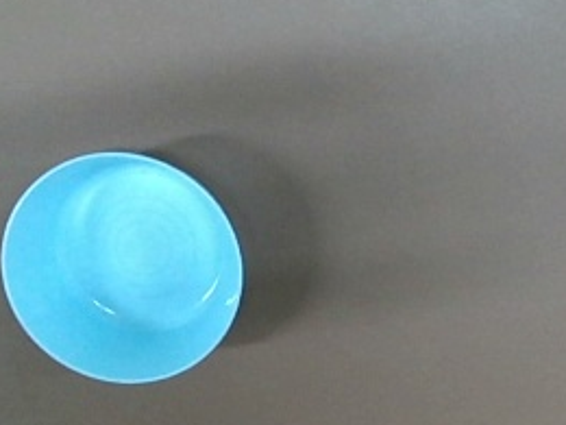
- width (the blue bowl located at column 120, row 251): 12 cm
